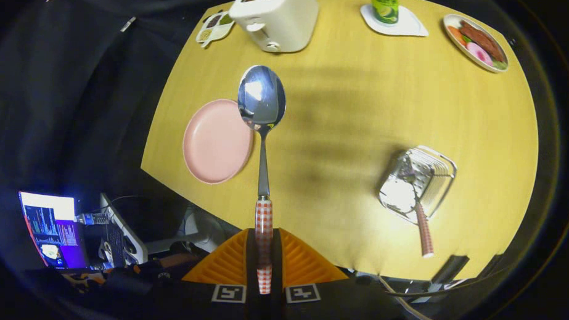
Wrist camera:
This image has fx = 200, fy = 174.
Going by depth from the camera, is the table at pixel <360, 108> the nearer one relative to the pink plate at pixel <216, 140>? yes
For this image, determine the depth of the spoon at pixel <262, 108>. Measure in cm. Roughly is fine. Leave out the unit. 14
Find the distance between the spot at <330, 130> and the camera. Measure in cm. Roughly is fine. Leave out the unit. 34
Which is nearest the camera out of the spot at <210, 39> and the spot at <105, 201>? spot at <210, 39>
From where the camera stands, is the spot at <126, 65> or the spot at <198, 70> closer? spot at <198, 70>
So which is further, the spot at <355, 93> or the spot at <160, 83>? spot at <160, 83>
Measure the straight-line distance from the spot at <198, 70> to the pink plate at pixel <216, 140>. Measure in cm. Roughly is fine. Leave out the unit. 29
